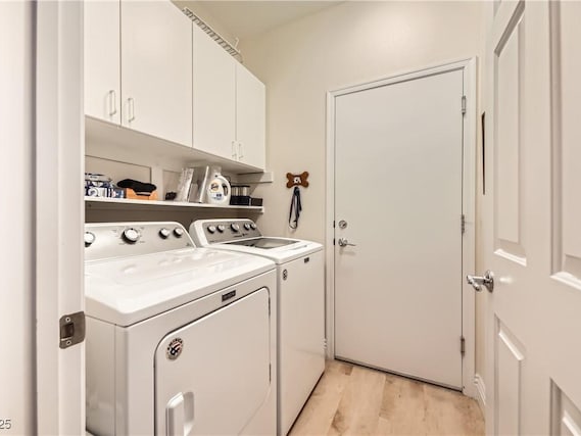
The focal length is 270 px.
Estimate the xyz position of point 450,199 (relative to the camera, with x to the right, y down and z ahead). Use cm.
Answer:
(108, -12, 185)

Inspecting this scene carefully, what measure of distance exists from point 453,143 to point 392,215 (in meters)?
0.62

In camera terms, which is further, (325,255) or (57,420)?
(325,255)

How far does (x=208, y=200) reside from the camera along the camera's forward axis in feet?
6.24

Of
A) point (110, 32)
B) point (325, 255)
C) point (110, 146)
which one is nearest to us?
point (110, 32)

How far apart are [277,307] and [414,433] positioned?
3.55ft

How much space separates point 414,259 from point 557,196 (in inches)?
59.6

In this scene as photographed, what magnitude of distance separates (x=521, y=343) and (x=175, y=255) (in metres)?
1.34

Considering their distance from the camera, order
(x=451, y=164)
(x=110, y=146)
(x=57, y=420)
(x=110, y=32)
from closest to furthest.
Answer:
(x=57, y=420), (x=110, y=32), (x=110, y=146), (x=451, y=164)

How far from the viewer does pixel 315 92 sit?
7.42ft

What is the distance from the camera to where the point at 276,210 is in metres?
2.39

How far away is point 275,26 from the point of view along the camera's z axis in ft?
7.77

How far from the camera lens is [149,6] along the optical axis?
129cm

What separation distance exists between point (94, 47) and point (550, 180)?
1.55 m

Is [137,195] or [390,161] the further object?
[390,161]

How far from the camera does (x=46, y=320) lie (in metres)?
0.40

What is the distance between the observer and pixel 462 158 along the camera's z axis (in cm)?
181

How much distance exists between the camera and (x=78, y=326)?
444 mm

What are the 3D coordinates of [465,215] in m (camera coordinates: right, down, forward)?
(1.15, -0.01, 1.81)

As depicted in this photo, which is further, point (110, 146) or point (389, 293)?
point (389, 293)

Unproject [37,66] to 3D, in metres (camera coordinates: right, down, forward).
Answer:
(-0.39, -0.23, 0.39)

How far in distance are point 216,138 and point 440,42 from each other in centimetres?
167

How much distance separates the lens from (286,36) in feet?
7.72
